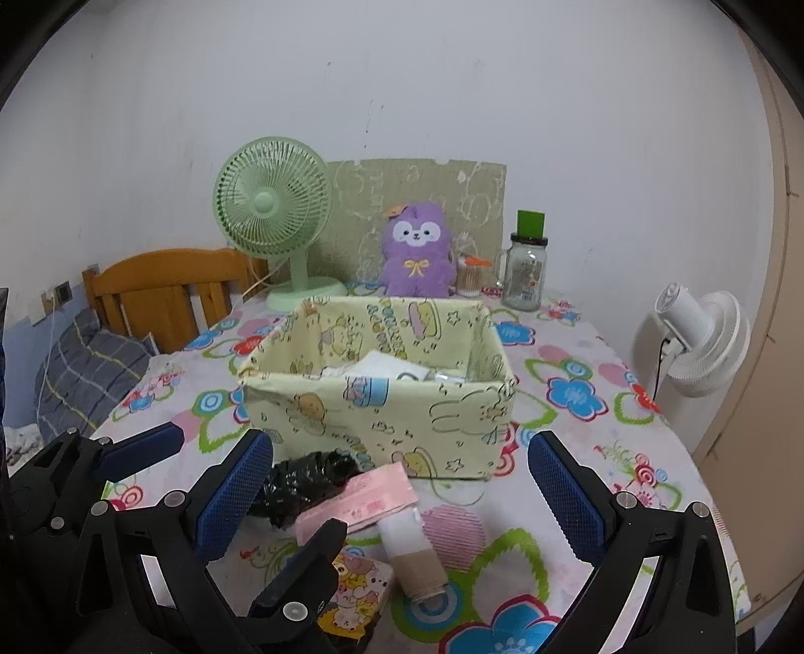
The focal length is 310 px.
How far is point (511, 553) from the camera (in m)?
0.170
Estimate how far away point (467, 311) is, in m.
0.316
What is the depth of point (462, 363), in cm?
34.0
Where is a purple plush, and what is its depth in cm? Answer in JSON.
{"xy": [417, 239], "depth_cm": 55.5}
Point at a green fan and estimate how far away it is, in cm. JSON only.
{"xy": [272, 200], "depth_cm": 41.9}
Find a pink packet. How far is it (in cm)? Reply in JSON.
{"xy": [381, 491], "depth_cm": 19.7}
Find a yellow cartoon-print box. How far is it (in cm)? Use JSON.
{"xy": [442, 430], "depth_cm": 20.0}
